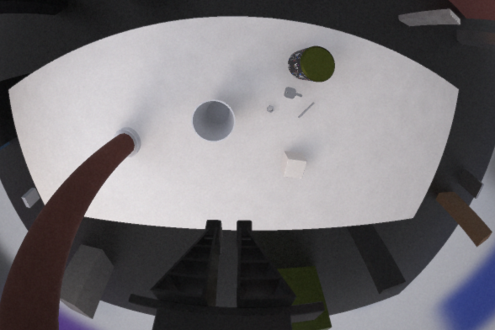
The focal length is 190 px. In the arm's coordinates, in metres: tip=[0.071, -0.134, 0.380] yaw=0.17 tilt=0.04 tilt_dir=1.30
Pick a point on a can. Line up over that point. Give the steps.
Can: pixel (311, 64)
Going straight down, the gripper lands at: (236, 114)
Offset right in the picture ≈ 0.144 m
Offset up in the picture ≈ 0.130 m
Picture right, in the arm's axes = (cos(yaw), sin(yaw)) = (cos(0.17), sin(0.17)) = (0.986, 0.169)
Picture up, in the arm's axes = (-sin(yaw), cos(yaw)) = (-0.169, 0.986)
Move = offset right × picture right + offset up × picture up = 0.144 × (0.986, 0.169) + 0.130 × (-0.169, 0.986) = (0.120, 0.153) m
Goal = tip + move = (0.071, -0.134) + (0.120, 0.153) = (0.191, 0.019) m
Length of the move = √(0.120² + 0.153²) = 0.194 m
Lined up before the move (within 0.02 m)? 0.194 ≥ 0.02, so no
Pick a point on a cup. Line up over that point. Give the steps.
Cup: pixel (213, 120)
Going straight down, the gripper lands at: (236, 114)
Offset right in the picture ≈ -0.059 m
Offset up in the picture ≈ -0.013 m
Picture right, in the arm's axes = (cos(yaw), sin(yaw)) = (cos(0.17), sin(0.17)) = (0.986, 0.169)
Picture up, in the arm's axes = (-sin(yaw), cos(yaw)) = (-0.169, 0.986)
Move = offset right × picture right + offset up × picture up = -0.059 × (0.986, 0.169) + (-0.013) × (-0.169, 0.986) = (-0.056, -0.023) m
Goal = tip + move = (0.071, -0.134) + (-0.056, -0.023) = (0.015, -0.157) m
Length of the move = √((-0.056)² + (-0.023)²) = 0.061 m
Lined up before the move (within 0.02 m)? 0.061 ≥ 0.02, so no
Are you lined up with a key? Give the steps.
Key: pixel (291, 93)
Going straight down, the gripper lands at: (236, 114)
Offset right in the picture ≈ 0.135 m
Offset up in the picture ≈ 0.060 m
Picture right, in the arm's axes = (cos(yaw), sin(yaw)) = (cos(0.17), sin(0.17)) = (0.986, 0.169)
Picture up, in the arm's axes = (-sin(yaw), cos(yaw)) = (-0.169, 0.986)
Move = offset right × picture right + offset up × picture up = 0.135 × (0.986, 0.169) + 0.060 × (-0.169, 0.986) = (0.123, 0.082) m
Goal = tip + move = (0.071, -0.134) + (0.123, 0.082) = (0.194, -0.052) m
Length of the move = √(0.123² + 0.082²) = 0.148 m
Lined up (within 0.02 m)? 0.148 ≥ 0.02, so no
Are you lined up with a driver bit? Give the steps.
Driver bit: pixel (306, 110)
Going straight down, the gripper lands at: (236, 114)
Offset right in the picture ≈ 0.176 m
Offset up in the picture ≈ 0.018 m
Picture right, in the arm's axes = (cos(yaw), sin(yaw)) = (cos(0.17), sin(0.17)) = (0.986, 0.169)
Picture up, in the arm's axes = (-sin(yaw), cos(yaw)) = (-0.169, 0.986)
Move = offset right × picture right + offset up × picture up = 0.176 × (0.986, 0.169) + 0.018 × (-0.169, 0.986) = (0.170, 0.047) m
Goal = tip + move = (0.071, -0.134) + (0.170, 0.047) = (0.241, -0.087) m
Length of the move = √(0.170² + 0.047²) = 0.176 m
Lined up (within 0.02 m)? 0.176 ≥ 0.02, so no
